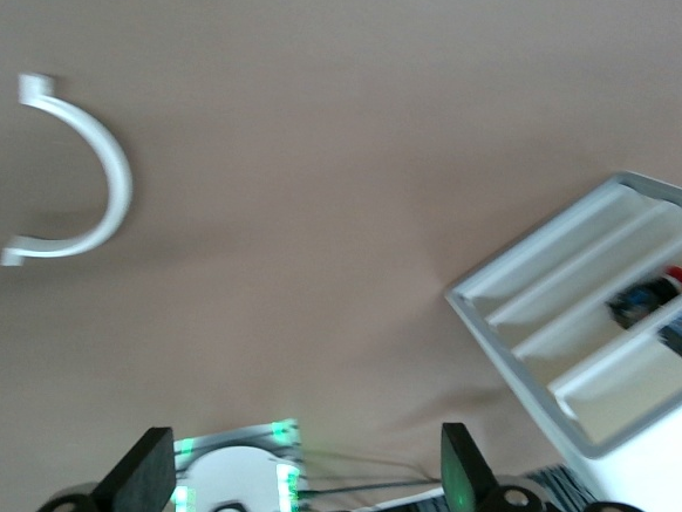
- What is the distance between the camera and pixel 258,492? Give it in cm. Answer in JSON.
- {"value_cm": 62.5}
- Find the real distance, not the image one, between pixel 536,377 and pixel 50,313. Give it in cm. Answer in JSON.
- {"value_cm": 53.7}
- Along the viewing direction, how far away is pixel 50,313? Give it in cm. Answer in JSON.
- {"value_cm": 51.8}
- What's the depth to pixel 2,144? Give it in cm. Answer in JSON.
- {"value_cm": 43.2}
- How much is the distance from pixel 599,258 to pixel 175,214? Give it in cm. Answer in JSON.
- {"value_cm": 48.7}
